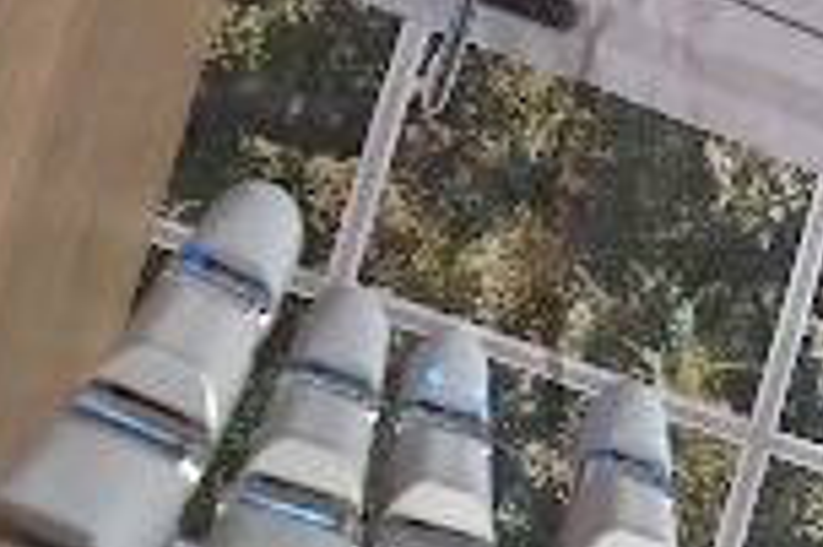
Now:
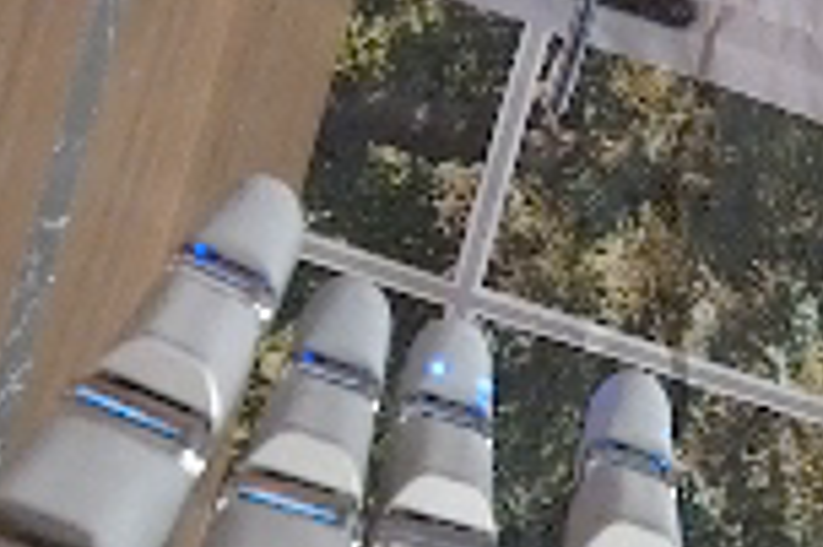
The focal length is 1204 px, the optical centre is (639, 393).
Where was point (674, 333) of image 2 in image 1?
[549, 334]
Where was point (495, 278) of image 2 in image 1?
[369, 274]
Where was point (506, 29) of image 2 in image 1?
[385, 24]
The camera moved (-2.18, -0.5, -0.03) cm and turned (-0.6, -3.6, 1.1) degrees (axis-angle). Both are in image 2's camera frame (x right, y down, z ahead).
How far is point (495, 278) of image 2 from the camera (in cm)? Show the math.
In image 1: (369, 274)
Lens distortion: small, but non-square pixels can throw off triangulation
Depth: about 53.9 cm
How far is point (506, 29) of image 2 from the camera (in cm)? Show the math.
In image 1: (385, 24)
Lens distortion: small, but non-square pixels can throw off triangulation
Depth: about 53.8 cm
